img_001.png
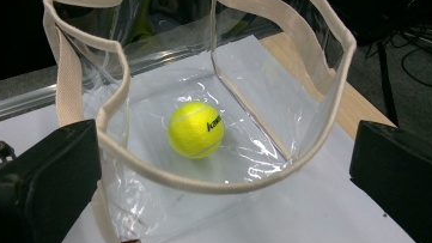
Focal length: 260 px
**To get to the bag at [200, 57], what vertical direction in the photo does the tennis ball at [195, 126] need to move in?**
Up.

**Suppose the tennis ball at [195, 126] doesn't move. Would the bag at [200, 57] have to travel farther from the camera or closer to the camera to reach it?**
Closer.

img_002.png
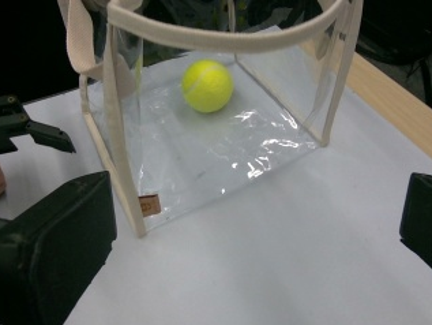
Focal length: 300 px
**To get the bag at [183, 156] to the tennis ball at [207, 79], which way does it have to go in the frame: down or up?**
Up.

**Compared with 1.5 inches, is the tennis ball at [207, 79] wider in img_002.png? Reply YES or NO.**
YES.

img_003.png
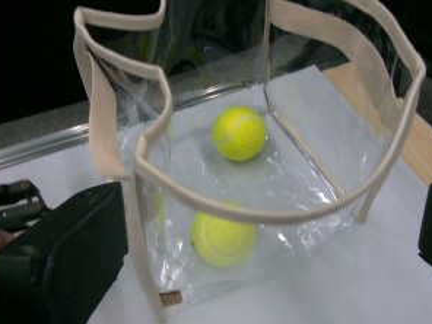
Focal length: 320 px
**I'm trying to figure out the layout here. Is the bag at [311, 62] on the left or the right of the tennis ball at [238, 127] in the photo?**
Right.

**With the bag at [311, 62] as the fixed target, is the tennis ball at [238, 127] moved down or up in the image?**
Up.

